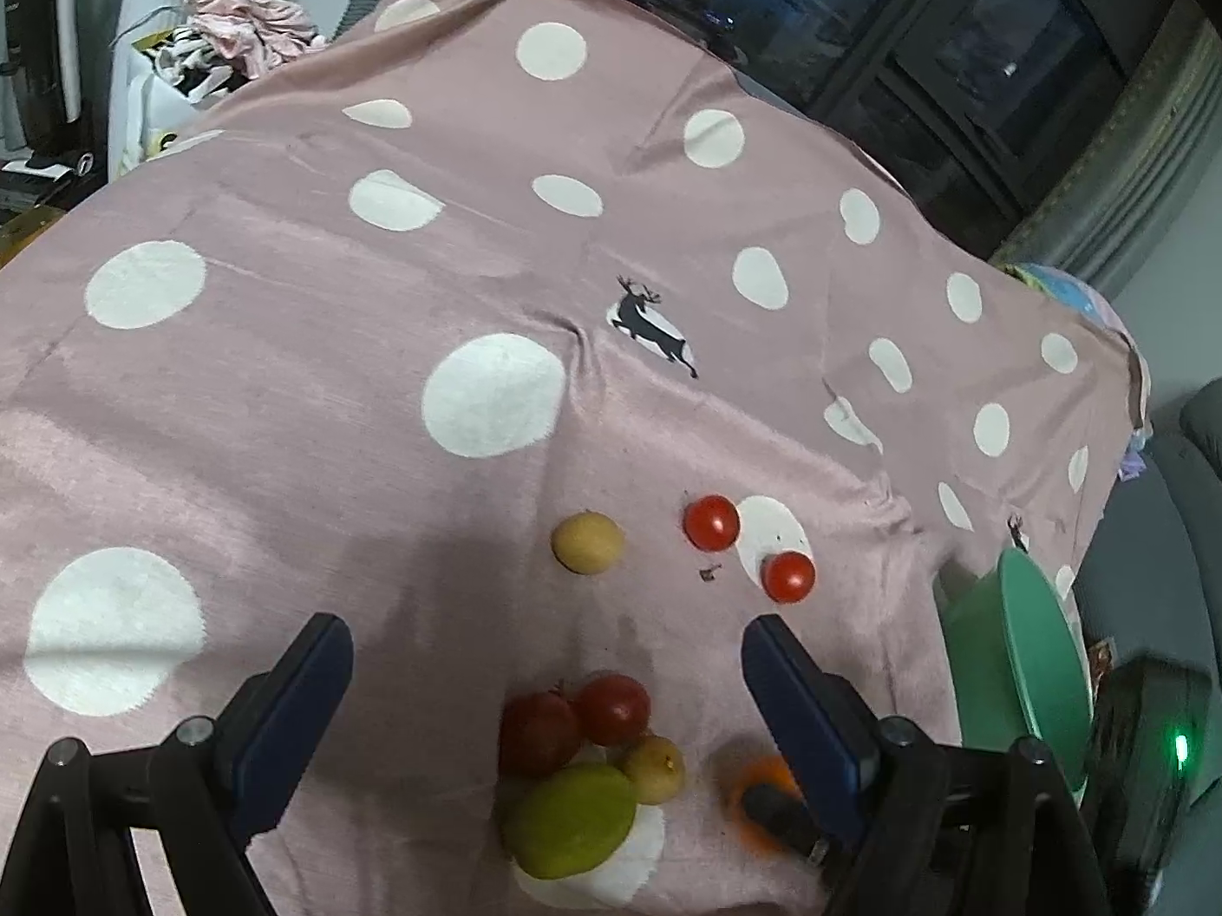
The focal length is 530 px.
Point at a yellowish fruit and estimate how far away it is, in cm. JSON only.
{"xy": [587, 540], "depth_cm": 21.1}
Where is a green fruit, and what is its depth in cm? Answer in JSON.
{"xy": [573, 819], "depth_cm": 13.2}
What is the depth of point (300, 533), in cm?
17.8
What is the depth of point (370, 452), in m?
0.21
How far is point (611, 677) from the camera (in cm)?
17.8
